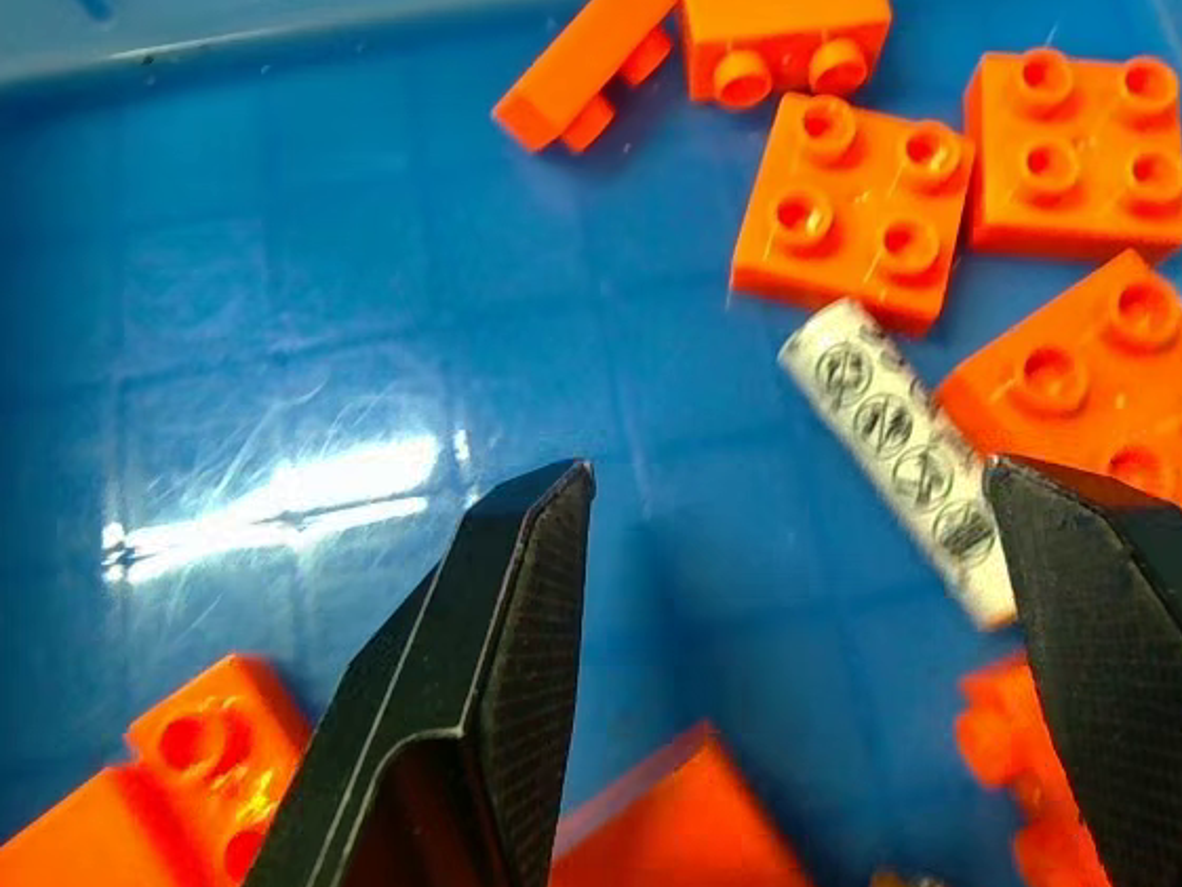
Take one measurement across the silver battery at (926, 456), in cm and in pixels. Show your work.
Actual span: about 1.3 cm
Endpoints: (879, 492), (957, 434)
Span in pixels = sqrt((957 - 879)^2 + (492 - 434)^2) = 97 px
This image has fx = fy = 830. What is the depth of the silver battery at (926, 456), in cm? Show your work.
Depth = focal length * actual span / span in pixels = 830 * 1.3 / 97 = 11.1 cm
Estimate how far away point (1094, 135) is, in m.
0.13
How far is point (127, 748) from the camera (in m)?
0.11
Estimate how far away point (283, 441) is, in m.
0.12
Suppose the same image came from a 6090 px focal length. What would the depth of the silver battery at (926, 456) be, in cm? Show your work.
Depth = focal length * actual span / span in pixels = 6090 * 1.3 / 97 = 81.6 cm
